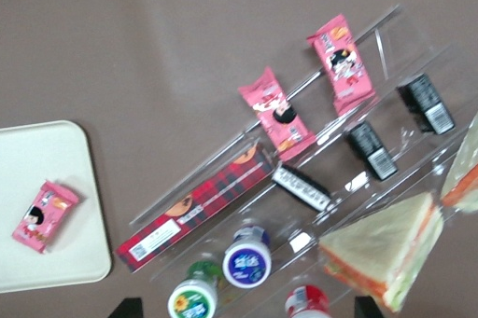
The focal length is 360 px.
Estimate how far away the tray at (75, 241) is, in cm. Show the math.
Actual size ≈ 26.8 cm
Opposite edges: (22, 126), (42, 287)
Apparent size = √((42 - 22)² + (287 - 126)²) = 162 px
Depth = focal length · actual size / apparent size = 360 · 26.8 / 162 = 59.6 cm
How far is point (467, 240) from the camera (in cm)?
58.0
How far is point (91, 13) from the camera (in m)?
0.539
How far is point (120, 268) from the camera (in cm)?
59.3
